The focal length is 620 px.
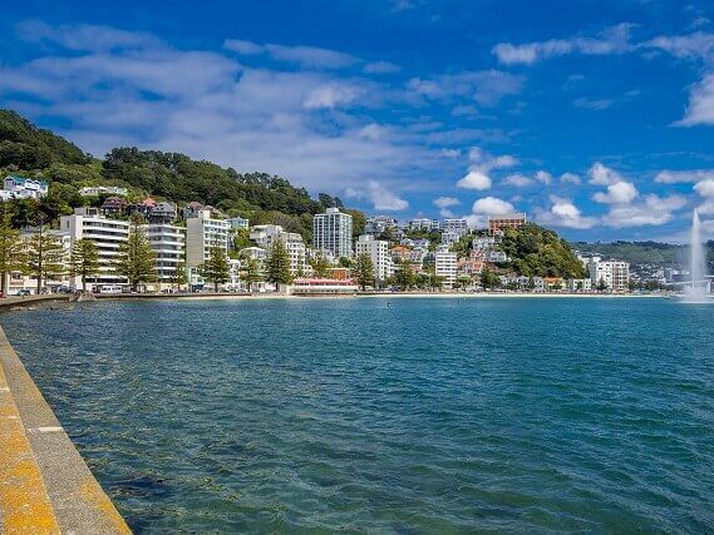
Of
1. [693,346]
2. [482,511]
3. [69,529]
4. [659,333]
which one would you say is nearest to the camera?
[69,529]

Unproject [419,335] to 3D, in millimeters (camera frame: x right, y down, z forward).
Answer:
(4316, 4684, 42810)

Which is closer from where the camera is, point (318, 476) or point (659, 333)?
point (318, 476)

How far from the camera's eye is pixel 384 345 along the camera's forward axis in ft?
114

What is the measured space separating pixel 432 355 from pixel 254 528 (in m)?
22.4

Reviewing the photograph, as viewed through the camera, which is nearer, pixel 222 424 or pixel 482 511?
pixel 482 511

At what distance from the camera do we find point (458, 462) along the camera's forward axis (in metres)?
11.1

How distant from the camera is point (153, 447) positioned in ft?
37.4

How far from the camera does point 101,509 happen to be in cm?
490

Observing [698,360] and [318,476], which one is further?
[698,360]

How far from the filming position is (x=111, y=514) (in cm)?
482

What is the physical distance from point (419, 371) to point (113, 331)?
75.5ft

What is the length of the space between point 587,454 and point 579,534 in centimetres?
429

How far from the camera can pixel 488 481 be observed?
1005cm

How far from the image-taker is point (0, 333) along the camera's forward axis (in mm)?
22176

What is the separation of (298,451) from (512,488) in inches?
154

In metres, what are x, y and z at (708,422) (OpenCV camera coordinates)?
(8.64, 3.83, 15.45)

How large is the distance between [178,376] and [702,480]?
15285mm

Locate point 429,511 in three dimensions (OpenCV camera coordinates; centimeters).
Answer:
(100, 337, 854)

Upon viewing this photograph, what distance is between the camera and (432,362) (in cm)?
2664

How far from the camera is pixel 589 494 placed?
9727 mm

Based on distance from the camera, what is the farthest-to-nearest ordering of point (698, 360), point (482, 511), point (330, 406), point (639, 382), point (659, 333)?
point (659, 333) → point (698, 360) → point (639, 382) → point (330, 406) → point (482, 511)

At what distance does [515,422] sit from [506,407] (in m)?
1.93
